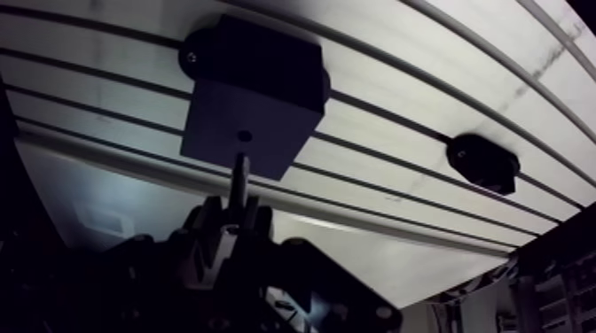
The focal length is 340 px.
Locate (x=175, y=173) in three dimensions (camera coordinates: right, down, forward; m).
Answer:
(-0.134, -0.003, 0.367)

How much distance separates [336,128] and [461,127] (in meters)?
0.118

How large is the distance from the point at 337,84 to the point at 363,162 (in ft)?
0.341

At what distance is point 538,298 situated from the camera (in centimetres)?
369.2

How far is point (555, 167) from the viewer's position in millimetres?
324

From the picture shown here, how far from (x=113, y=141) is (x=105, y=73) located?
91 mm

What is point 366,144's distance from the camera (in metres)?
0.315

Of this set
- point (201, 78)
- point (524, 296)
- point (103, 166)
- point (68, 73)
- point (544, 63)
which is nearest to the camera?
point (201, 78)

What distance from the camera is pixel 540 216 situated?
426mm

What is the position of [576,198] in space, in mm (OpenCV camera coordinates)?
(422, 35, 379)

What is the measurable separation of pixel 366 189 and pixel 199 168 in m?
0.185

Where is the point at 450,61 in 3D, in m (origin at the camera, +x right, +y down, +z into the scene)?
(0.119, -0.087, 0.229)

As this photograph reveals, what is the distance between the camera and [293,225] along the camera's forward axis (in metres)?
0.434

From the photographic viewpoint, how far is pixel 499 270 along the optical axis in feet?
1.860

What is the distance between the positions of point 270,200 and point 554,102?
33.3 centimetres

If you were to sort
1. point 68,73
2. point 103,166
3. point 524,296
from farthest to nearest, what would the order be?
point 524,296 → point 103,166 → point 68,73

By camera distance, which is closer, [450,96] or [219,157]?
[219,157]

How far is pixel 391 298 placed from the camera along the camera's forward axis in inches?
27.91

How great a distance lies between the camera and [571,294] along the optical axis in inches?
126.46

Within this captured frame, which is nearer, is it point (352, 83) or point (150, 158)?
point (352, 83)

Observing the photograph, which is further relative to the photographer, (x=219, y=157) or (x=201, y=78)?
(x=219, y=157)

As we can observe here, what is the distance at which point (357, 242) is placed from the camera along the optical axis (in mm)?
470
